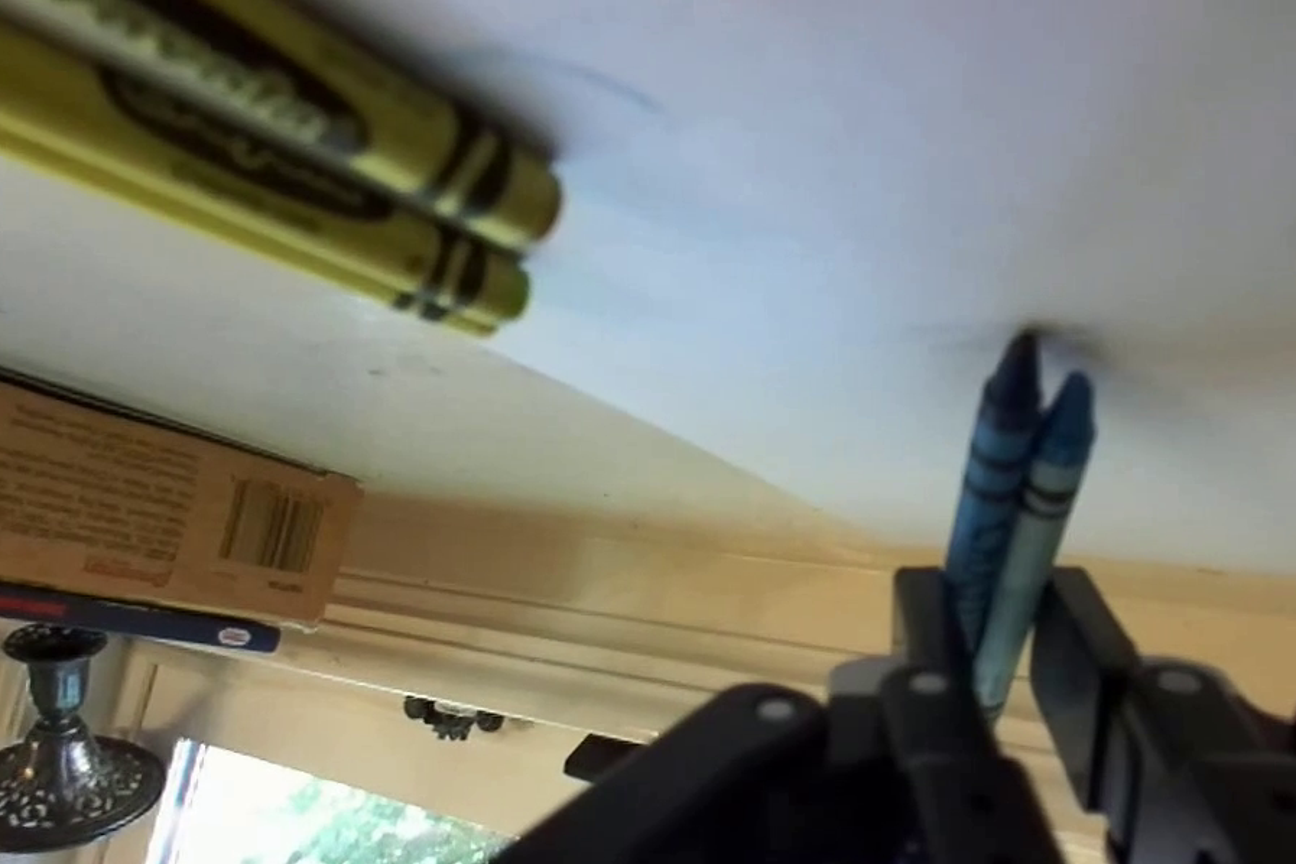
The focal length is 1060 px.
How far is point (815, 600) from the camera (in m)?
0.365
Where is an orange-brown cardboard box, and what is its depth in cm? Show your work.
Position in the image: (124, 491)
Edge pixels: (86, 594), (118, 411)
Apparent size = √((118 − 86)² + (594 − 411)²) = 186 px
Real size ≈ 5.2 cm
Distance from the camera = focal length × real size / apparent size = 1060 × 5.2 / 186 = 29.6 cm
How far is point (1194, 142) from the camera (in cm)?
8.1
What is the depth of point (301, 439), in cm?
30.9
